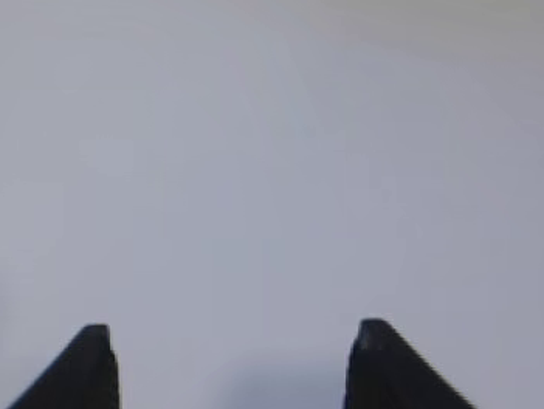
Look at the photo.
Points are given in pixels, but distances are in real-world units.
The straight-line distance between pixel <126, 130> and pixel <315, 113> is 98 millimeters.
Pixel <392, 79> has a depth from the camera of 406 millimeters.
Pixel <126, 282> lies at roughly 346 millimeters from the camera.
